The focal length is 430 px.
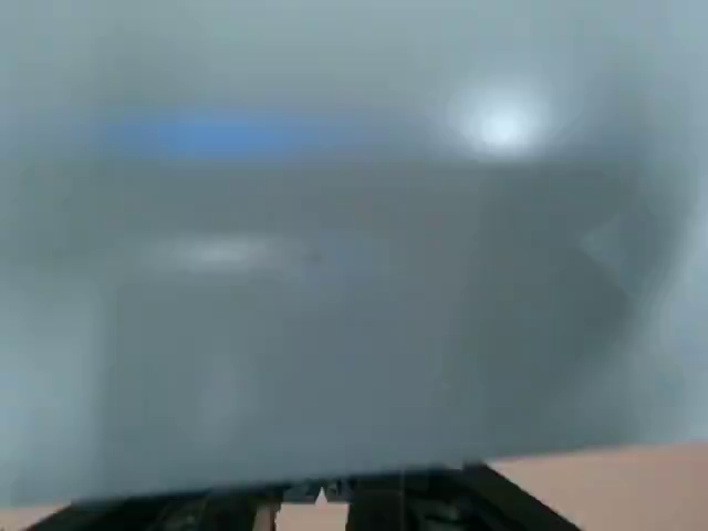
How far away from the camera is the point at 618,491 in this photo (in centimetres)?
40.1

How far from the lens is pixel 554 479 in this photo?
0.403 meters

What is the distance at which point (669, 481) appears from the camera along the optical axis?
39.7 cm

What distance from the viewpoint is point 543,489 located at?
406 mm

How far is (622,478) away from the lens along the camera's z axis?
39.9cm

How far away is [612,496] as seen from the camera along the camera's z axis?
15.82 inches
